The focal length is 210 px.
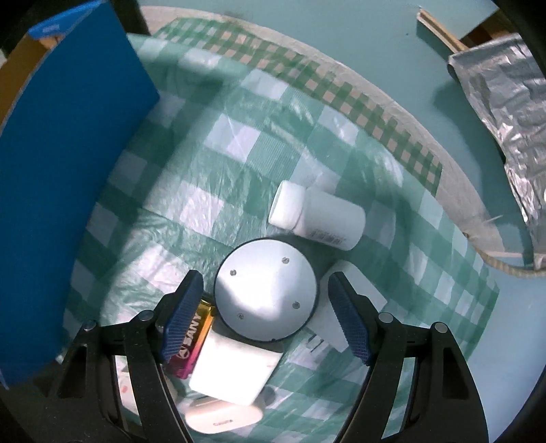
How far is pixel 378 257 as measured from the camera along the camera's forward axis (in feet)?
0.506

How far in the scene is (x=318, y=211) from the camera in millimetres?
121

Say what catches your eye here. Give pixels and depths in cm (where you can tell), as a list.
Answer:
- checked cloth (239, 154): 14.7 cm
- white pill bottle (317, 214): 12.1 cm
- round grey disc (265, 290): 11.1 cm
- rope (501, 266)
- pink-yellow battery (191, 344): 12.3 cm
- white charger (221, 415)

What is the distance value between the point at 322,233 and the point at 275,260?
33 mm

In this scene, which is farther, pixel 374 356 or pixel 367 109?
pixel 367 109

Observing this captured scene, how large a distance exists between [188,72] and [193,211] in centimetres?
12.8

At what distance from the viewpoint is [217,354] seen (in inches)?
4.37

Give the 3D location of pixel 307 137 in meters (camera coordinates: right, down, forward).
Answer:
(0.032, -0.064, 0.152)

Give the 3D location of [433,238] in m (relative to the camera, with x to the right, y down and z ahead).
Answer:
(0.169, 0.018, 0.161)

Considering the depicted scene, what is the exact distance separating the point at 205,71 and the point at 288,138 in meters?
0.099

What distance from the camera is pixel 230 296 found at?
0.111 m

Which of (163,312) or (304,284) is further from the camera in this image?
(304,284)

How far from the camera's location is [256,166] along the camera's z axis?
14.8 centimetres

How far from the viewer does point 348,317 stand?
0.082 m

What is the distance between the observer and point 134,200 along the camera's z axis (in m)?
0.138

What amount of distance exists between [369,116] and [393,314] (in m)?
0.576

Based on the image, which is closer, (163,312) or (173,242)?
(163,312)

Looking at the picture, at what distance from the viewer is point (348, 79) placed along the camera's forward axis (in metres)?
0.497
